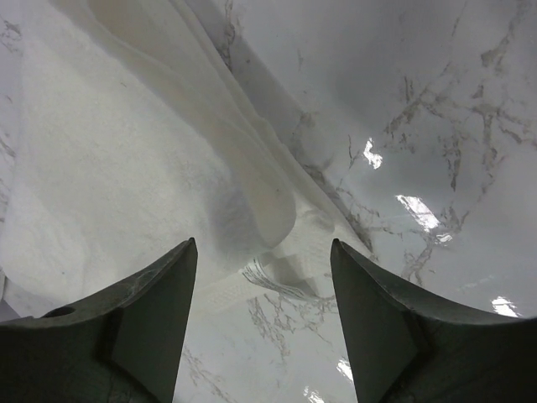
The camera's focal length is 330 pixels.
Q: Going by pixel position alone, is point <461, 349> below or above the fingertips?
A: Point <461, 349> appears below the fingertips in the photo.
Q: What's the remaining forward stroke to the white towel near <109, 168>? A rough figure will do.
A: The white towel near <109, 168> is 8 cm ahead.
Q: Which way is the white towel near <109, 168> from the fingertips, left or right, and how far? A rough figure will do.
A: It comes to 10 cm left.
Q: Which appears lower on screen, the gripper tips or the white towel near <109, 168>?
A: In the picture, the gripper tips appear lower than the white towel near <109, 168>.
